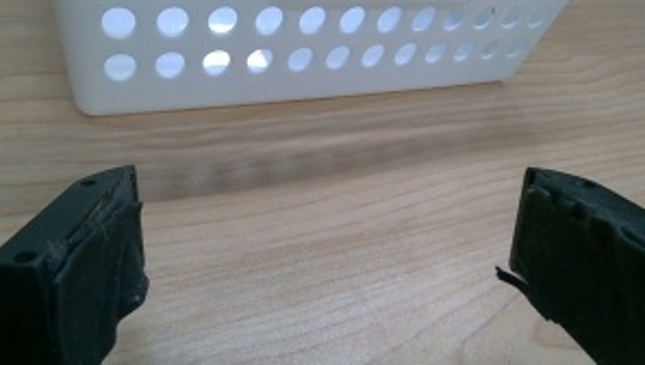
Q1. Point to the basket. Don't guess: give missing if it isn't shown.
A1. 298,22

